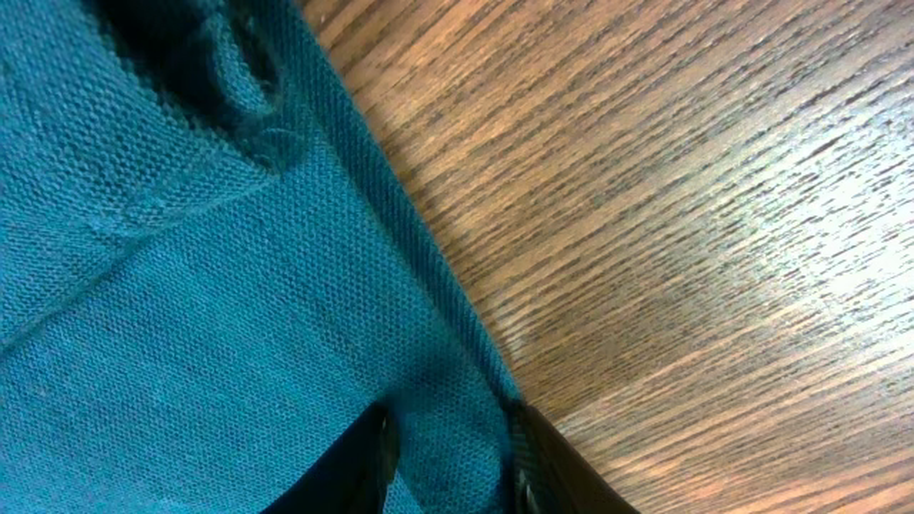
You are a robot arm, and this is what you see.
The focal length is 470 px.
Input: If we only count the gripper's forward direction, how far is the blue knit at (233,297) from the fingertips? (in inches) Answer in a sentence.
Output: Depth-wise, along the approach, the blue knit at (233,297) lies in front of the fingers by 0.3 in.
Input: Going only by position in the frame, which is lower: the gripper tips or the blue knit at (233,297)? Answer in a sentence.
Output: In the frame, the gripper tips appear lower than the blue knit at (233,297).
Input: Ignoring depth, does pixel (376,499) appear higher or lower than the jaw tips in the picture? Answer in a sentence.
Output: In the picture, pixel (376,499) appears lower than the jaw tips.
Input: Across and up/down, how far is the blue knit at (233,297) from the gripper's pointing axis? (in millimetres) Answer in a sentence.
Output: To center the blue knit at (233,297) on the tool axis, the gripper moves 43 mm left and 26 mm up.
